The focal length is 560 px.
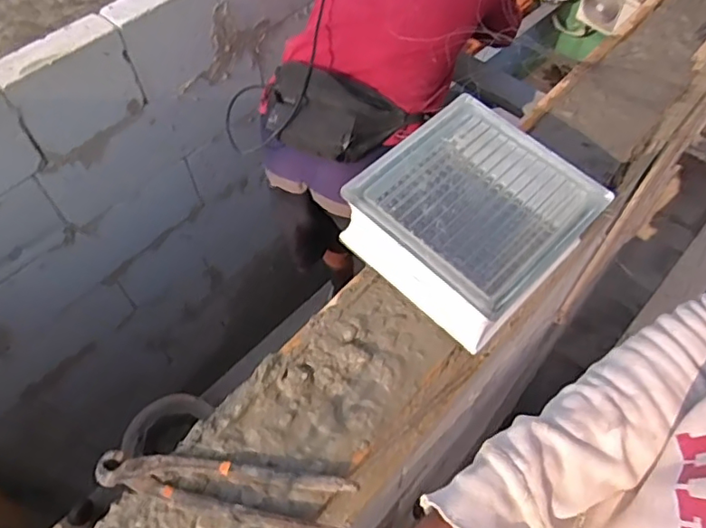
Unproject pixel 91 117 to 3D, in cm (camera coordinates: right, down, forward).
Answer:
(-54.8, -30.9, 118.5)

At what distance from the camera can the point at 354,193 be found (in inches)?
21.28

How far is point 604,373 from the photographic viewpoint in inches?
15.58

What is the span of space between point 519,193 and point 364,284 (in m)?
0.190

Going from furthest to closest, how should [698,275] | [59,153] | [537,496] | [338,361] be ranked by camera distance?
1. [698,275]
2. [59,153]
3. [338,361]
4. [537,496]

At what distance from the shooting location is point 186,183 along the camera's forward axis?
1.550 meters

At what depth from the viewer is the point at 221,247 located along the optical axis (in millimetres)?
1854

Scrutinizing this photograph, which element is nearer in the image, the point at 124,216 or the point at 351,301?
the point at 351,301

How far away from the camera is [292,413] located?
52.7 centimetres

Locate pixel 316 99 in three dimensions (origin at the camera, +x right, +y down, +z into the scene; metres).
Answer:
(-0.060, -0.273, 0.931)

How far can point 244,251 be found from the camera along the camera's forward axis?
1.953m

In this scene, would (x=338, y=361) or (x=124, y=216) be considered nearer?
(x=338, y=361)

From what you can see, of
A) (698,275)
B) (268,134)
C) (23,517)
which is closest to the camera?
(268,134)

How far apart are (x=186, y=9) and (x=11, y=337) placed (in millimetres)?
897

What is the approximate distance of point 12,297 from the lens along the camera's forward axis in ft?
4.337

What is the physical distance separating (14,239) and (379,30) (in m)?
0.889

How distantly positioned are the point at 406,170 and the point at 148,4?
0.854 metres

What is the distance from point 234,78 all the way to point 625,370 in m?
1.266

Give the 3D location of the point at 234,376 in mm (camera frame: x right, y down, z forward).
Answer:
(-362, 345, 1730)

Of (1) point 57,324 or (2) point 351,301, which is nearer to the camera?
(2) point 351,301

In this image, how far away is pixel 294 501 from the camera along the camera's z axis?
0.488 metres

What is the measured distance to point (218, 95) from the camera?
4.634 feet

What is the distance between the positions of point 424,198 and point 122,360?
5.062 feet
